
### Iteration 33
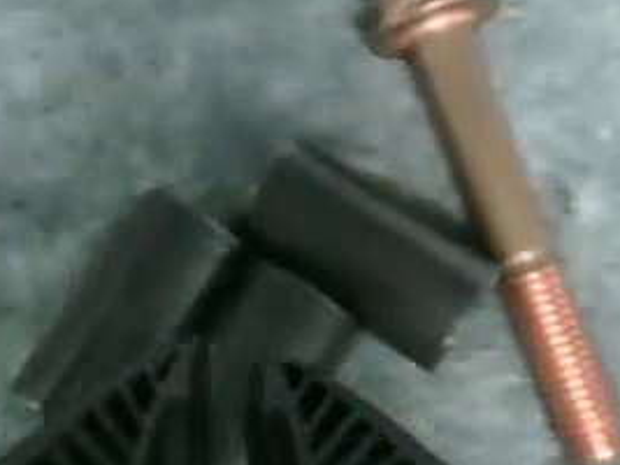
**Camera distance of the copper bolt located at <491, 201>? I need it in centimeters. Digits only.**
15

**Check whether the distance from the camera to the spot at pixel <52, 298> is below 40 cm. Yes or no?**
Yes.

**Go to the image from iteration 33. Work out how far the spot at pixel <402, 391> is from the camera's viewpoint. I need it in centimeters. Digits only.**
15

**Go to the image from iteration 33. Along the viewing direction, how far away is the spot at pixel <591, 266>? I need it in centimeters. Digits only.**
15


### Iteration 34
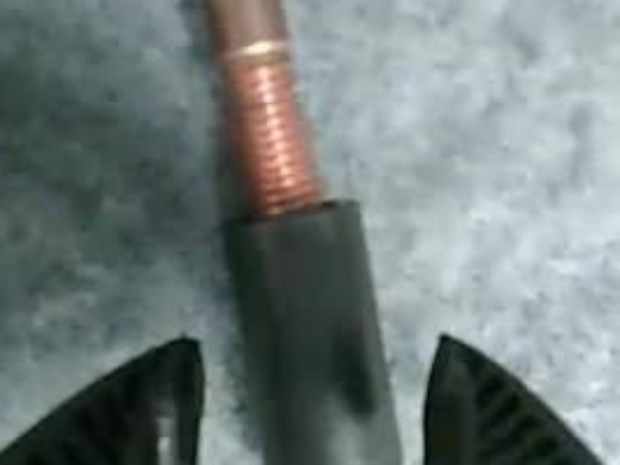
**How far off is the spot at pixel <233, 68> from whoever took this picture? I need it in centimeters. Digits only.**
13

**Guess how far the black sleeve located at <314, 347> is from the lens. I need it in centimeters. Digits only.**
13

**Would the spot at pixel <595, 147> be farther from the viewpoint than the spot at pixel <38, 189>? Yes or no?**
Yes.

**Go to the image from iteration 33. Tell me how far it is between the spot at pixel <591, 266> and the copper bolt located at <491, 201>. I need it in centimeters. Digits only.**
2

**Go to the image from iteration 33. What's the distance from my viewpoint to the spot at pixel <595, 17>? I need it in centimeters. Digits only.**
16

